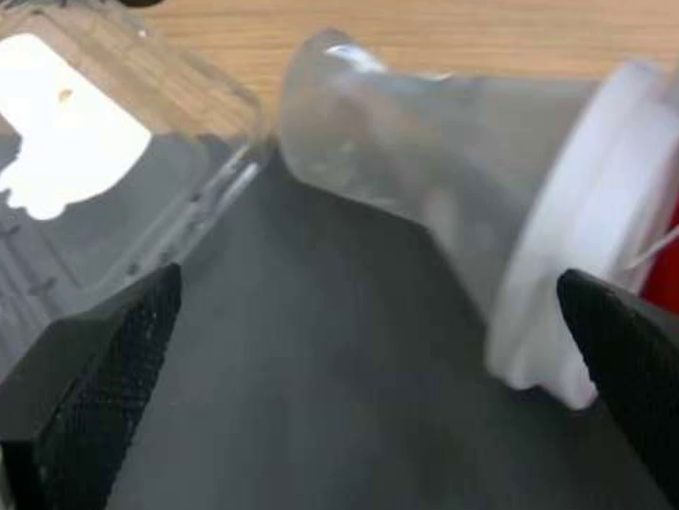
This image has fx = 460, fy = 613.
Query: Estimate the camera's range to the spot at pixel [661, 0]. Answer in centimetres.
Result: The camera is 44.4 cm from the spot at pixel [661, 0].
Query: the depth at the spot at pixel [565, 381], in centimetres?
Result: 14.7 cm, roughly.
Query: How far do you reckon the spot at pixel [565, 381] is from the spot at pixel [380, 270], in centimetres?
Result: Roughly 8.3 cm.
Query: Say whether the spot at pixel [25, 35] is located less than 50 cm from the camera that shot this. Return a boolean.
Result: True
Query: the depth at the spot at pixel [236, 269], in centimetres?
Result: Maybe 19.8 cm.
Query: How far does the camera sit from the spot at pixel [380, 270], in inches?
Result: Close to 8.1 in.
